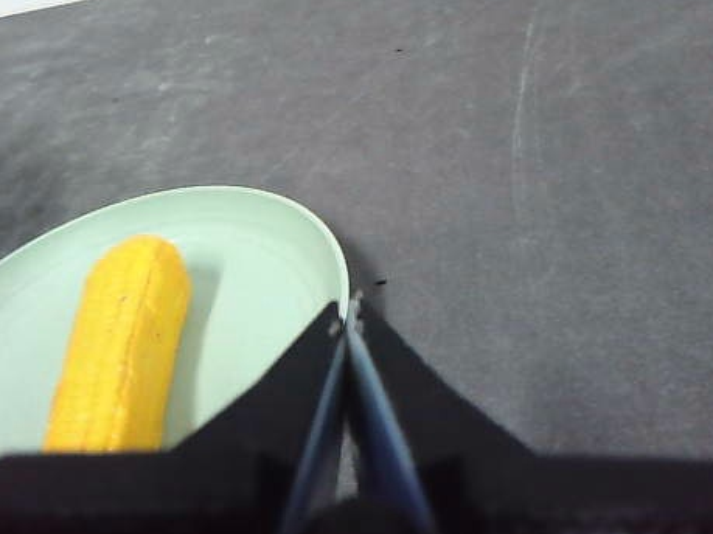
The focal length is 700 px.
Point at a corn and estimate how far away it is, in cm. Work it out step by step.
Pixel: (126, 345)
Opposite edges: (69, 336), (176, 358)
Size in pixels = sqrt((176 - 69)^2 + (358 - 336)^2) = 109 px
Actual size ≈ 4.2 cm
Depth = focal length * actual size / size in pixels = 700 * 4.2 / 109 = 27.0 cm
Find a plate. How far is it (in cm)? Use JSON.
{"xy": [275, 263], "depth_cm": 32.9}
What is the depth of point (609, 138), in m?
0.362
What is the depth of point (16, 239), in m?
0.412
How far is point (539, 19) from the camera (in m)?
0.498
